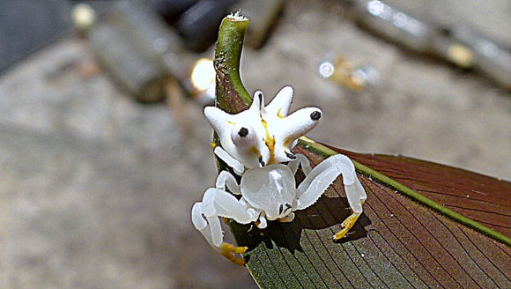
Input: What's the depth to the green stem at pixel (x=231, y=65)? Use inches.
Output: Around 2.5 inches.
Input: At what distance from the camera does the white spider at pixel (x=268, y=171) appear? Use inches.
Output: Around 2.7 inches.
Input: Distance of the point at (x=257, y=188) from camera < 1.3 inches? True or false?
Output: False.
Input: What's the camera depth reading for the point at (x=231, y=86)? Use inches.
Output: Around 2.6 inches.
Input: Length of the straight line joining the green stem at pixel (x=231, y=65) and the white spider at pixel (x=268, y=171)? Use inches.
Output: Around 0.4 inches.
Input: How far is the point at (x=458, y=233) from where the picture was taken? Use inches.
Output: Around 2.4 inches.
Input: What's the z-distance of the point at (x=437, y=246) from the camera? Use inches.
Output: Around 2.4 inches.
